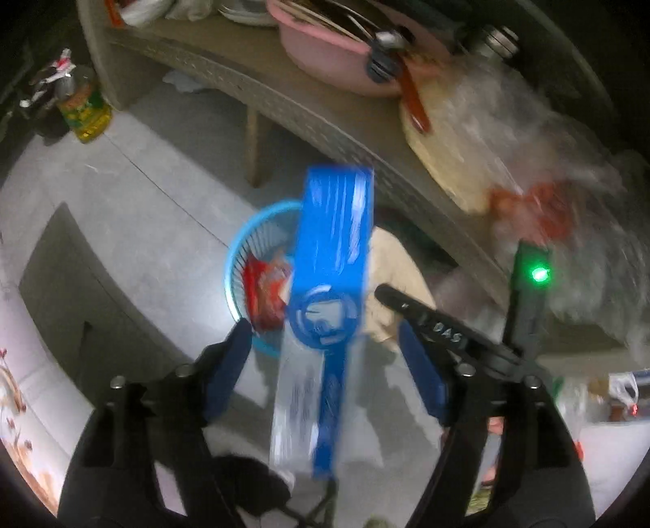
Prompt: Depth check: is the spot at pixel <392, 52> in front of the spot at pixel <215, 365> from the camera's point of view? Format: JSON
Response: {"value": false}

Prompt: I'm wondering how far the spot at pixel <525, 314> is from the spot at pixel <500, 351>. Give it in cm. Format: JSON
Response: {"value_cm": 3.4}

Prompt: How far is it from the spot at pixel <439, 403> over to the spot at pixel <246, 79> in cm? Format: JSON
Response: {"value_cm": 38.4}

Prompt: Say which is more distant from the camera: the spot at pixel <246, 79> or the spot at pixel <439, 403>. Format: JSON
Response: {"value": "spot at pixel <246, 79>"}

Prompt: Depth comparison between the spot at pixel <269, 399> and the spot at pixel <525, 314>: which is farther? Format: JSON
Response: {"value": "spot at pixel <269, 399>"}

